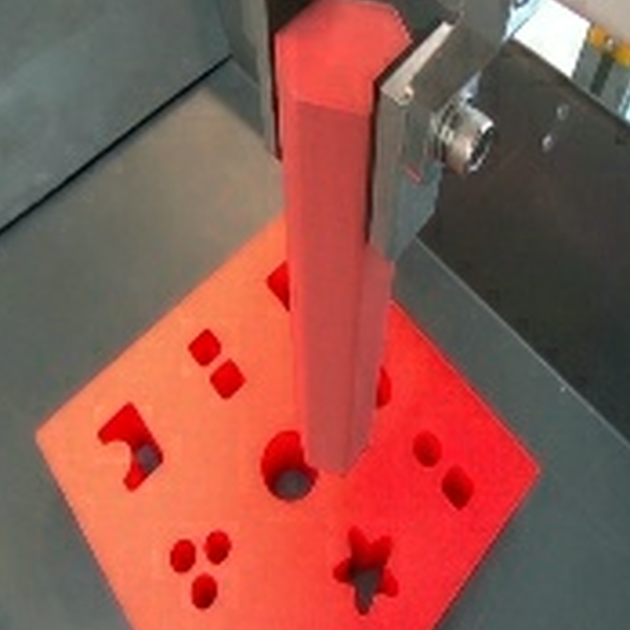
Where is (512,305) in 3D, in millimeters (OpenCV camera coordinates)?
(157, -6, 447)

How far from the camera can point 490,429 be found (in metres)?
0.37

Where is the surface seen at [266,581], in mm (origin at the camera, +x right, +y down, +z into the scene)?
(-28, 115, 328)

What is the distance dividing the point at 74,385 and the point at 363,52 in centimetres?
37.0

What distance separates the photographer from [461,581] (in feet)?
1.09

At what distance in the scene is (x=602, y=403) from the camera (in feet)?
1.39

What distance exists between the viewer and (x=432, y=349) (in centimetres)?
39.2

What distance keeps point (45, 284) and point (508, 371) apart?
379 millimetres

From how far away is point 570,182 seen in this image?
36.1 cm

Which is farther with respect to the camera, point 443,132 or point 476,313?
point 476,313

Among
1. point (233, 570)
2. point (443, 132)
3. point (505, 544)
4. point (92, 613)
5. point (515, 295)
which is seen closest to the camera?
point (443, 132)

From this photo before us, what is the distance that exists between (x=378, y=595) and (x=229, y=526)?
9.2cm

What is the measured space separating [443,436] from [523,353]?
122 mm

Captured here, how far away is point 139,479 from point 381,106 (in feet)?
1.00

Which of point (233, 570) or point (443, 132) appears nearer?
point (443, 132)

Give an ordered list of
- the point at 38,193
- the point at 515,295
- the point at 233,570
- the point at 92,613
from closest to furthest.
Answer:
the point at 233,570, the point at 92,613, the point at 515,295, the point at 38,193

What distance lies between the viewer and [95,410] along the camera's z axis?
0.37m

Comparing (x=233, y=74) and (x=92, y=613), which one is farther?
(x=233, y=74)

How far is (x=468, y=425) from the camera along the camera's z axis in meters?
0.37

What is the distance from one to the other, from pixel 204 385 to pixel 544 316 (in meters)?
0.26

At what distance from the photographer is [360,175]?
128mm

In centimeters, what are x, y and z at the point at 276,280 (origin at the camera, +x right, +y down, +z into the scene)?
(-2.8, -2.0, 42.3)

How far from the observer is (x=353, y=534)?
346mm
